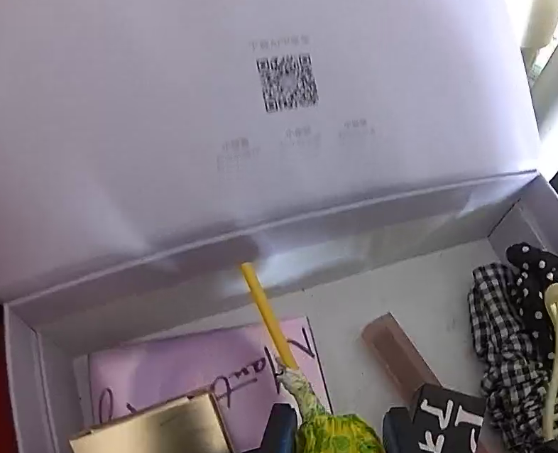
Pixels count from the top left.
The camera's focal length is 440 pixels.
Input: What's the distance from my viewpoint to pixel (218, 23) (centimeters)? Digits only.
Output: 13.7
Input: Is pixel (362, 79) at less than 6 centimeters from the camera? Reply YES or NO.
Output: NO
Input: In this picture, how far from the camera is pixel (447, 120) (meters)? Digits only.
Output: 0.157
